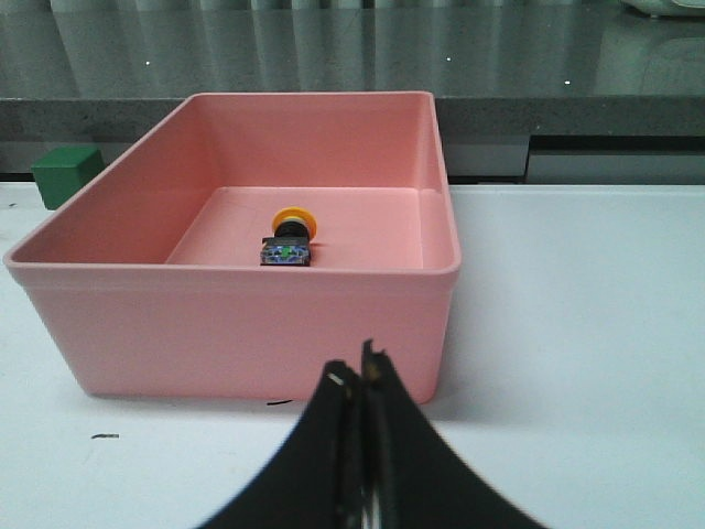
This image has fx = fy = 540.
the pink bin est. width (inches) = 9.3
